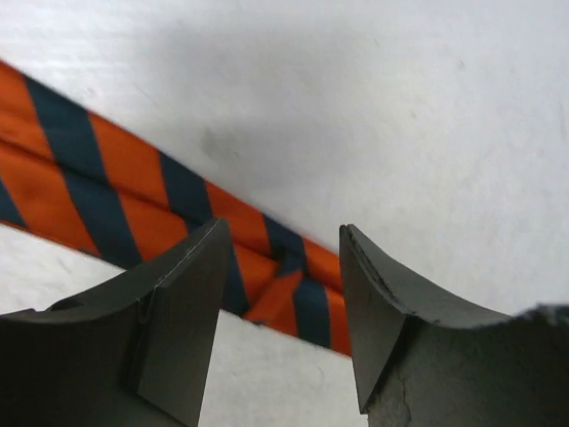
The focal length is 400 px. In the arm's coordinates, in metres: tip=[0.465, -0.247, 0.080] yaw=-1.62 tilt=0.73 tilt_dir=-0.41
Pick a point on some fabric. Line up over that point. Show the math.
Fabric: at (59, 175)
Spot straight below the gripper: (251, 194)
Error right in the image ~ -0.086 m
Error up in the image ~ 0.015 m
Image right, in the arm's axes = (cos(yaw), sin(yaw)) = (cos(-1.62), sin(-1.62)) = (-0.049, -0.999)
Image up, in the arm's axes = (-sin(yaw), cos(yaw)) = (0.999, -0.049)
Move = error right * image right + error up * image up = -0.086 * (-0.049, -0.999) + 0.015 * (0.999, -0.049) = (0.019, 0.085) m
Goal = tip + move = (0.465, -0.247) + (0.019, 0.085) = (0.484, -0.162) m
Length of the move = sqrt(0.019**2 + 0.085**2) = 0.087 m
Lined up already (within 0.02 m)? 0.087 >= 0.02, so no
